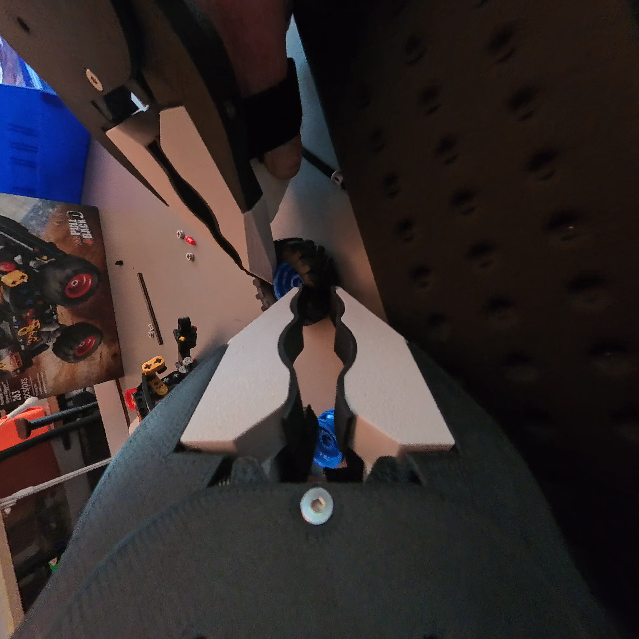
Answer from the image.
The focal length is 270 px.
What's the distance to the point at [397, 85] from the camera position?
Maybe 111 millimeters.
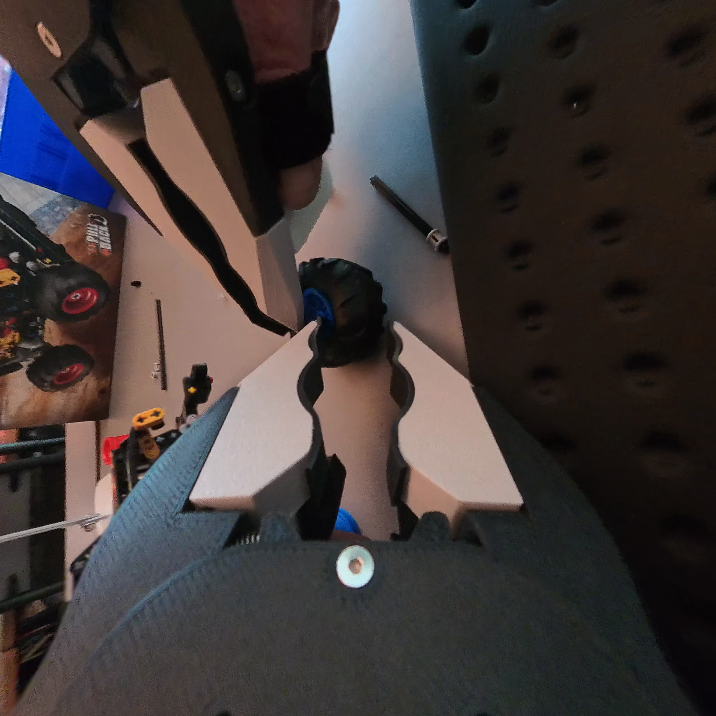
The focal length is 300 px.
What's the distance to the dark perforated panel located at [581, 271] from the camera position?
Maybe 93 millimeters.
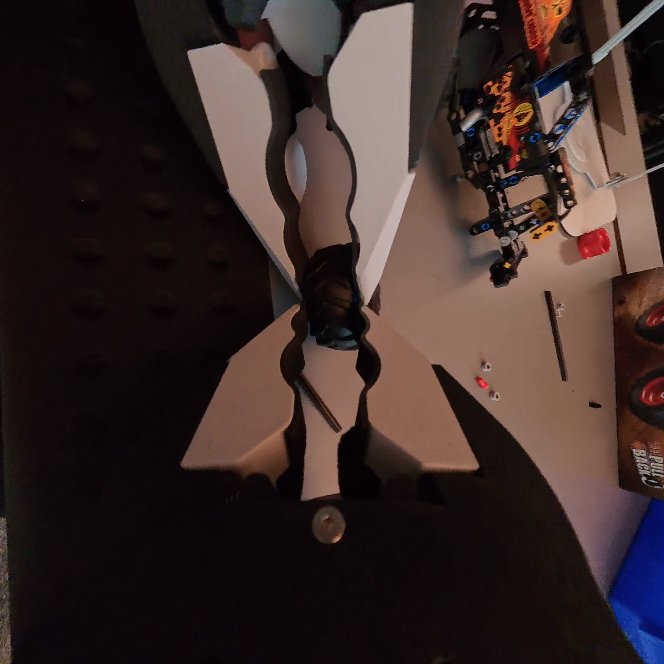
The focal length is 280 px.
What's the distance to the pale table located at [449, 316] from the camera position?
Maybe 222 millimeters.
